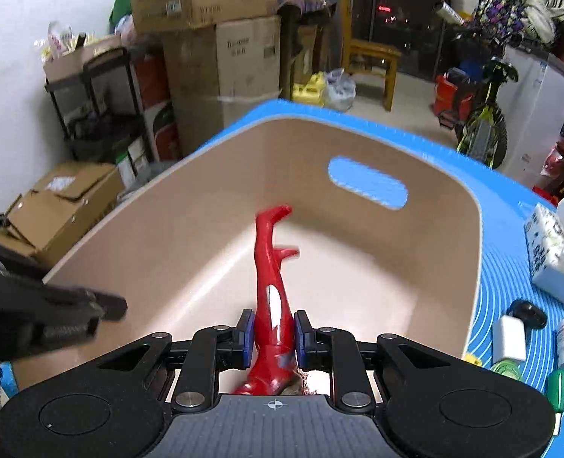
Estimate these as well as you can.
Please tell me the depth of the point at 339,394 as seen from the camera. 0.057 metres or so.
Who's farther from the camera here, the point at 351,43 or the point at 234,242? Farther: the point at 351,43
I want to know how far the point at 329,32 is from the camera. 1.491 metres from the camera.
